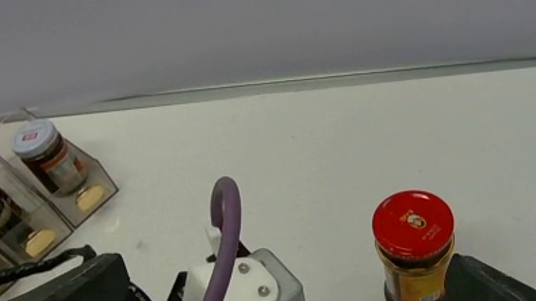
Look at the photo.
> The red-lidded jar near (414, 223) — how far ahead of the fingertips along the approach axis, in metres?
Approx. 0.18 metres.
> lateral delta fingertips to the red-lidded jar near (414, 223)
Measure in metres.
Right 0.11 metres.
